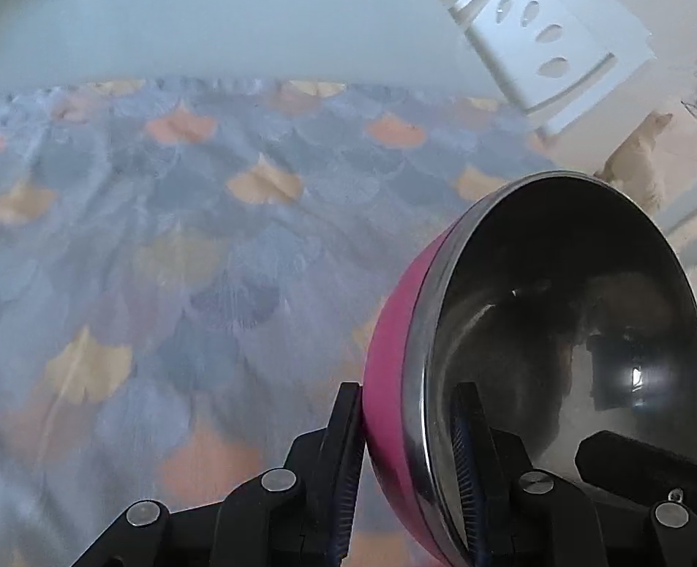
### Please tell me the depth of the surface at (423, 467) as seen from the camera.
approx. 3.2 in

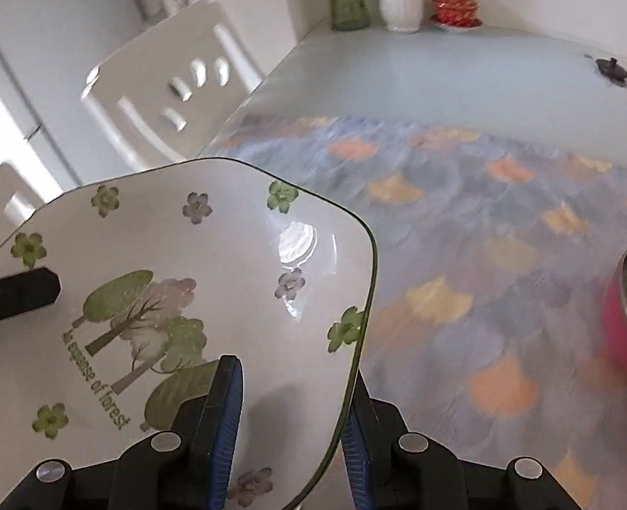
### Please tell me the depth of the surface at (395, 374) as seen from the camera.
approx. 10.9 in

